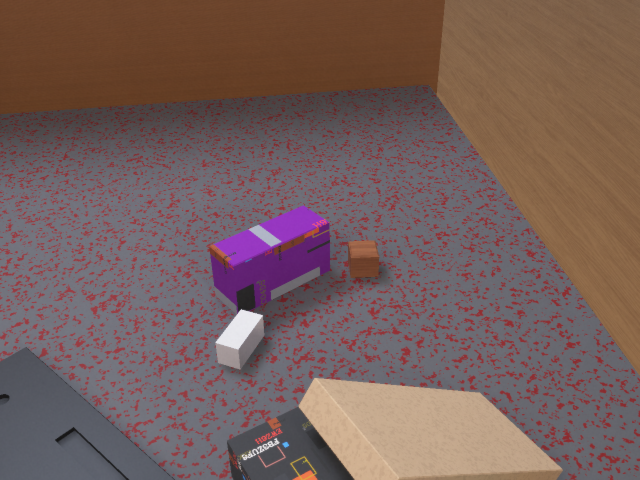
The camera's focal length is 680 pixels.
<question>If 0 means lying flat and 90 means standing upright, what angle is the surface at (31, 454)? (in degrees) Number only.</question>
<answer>0</answer>
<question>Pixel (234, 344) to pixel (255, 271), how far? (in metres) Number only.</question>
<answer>0.063</answer>
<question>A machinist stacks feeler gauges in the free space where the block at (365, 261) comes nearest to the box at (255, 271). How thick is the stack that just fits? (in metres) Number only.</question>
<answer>0.016</answer>
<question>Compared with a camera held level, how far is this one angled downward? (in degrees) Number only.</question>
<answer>35</answer>
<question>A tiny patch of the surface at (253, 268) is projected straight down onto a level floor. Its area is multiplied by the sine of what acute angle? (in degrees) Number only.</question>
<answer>0</answer>
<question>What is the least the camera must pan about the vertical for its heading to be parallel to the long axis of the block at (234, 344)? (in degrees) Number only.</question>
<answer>23</answer>
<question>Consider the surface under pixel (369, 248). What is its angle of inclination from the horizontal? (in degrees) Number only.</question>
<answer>0</answer>
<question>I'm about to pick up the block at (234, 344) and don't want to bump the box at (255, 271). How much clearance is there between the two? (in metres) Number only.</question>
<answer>0.014</answer>
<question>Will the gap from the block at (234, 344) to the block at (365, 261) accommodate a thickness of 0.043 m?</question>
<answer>yes</answer>
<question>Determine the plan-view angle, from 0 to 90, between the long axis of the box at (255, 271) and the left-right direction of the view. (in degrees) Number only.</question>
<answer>39</answer>
